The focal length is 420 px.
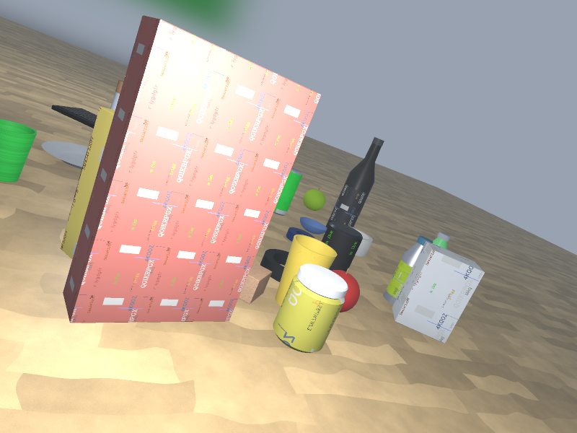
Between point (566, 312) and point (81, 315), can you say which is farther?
point (566, 312)

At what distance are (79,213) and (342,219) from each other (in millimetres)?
771

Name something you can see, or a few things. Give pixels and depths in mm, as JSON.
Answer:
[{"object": "bowl", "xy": [312, 224], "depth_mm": 1190}, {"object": "jar", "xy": [310, 308], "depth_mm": 536}, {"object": "can", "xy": [288, 192], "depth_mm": 1166}, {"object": "bottle", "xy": [356, 188], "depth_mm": 1161}]

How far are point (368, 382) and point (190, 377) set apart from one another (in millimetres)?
248

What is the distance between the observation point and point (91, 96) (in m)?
1.839

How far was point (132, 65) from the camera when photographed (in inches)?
15.86

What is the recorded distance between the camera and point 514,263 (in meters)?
2.110

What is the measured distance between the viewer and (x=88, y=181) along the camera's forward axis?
1.738 ft

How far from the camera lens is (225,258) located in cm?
51.0

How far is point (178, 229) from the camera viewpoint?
0.457 m

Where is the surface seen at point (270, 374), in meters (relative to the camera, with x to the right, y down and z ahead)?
(-0.022, 0.185, 0.488)

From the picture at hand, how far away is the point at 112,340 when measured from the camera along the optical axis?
43.6 cm

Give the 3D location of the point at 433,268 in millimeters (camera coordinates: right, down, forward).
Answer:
(264, 94, 755)

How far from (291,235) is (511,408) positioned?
0.552 metres

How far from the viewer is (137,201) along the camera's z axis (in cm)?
41.9

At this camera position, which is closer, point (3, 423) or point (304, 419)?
point (3, 423)

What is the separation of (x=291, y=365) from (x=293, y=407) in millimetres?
74
